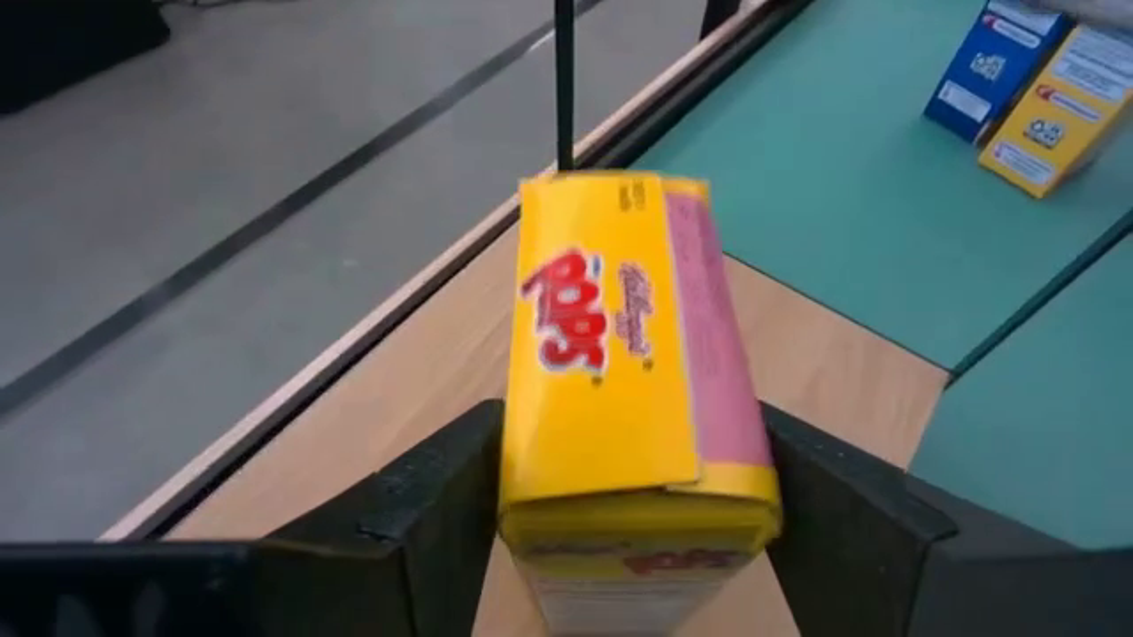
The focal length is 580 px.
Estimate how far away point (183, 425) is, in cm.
127.5
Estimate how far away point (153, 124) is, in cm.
188.8
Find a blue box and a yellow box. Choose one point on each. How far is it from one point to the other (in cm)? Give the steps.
Blue box: at (1017, 34), depth ≈ 32.5 cm
Yellow box: at (639, 485), depth ≈ 7.9 cm
Gap across the image ≈ 31.0 cm
Depth gap = 32.5 − 7.9 = 24.6 cm
Distance = √(gap across the image² + depth gap²) = √(31.0² + 24.6²) = 39.6 cm
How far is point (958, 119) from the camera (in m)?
0.375
